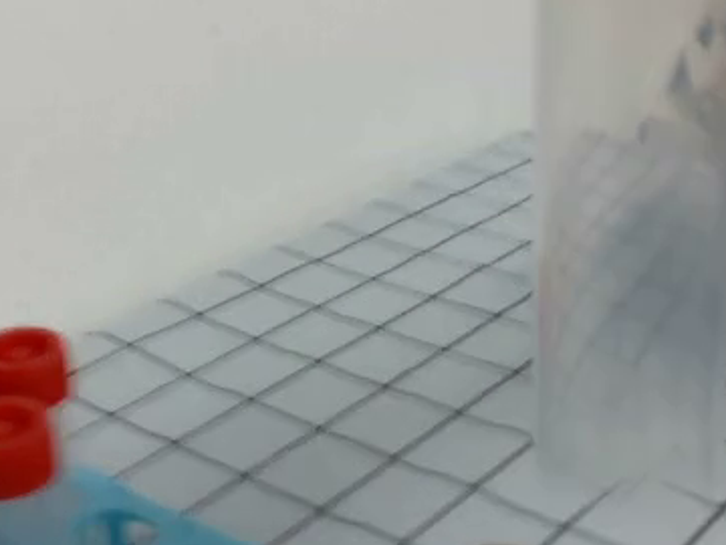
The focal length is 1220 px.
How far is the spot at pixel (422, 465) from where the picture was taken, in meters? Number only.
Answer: 0.53
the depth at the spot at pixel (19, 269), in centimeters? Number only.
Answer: 60
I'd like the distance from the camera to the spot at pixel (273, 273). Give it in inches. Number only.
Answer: 30
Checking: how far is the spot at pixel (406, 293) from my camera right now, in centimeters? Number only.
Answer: 73
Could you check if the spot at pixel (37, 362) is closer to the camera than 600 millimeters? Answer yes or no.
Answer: Yes.
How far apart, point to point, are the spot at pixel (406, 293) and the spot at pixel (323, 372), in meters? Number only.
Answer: 0.12
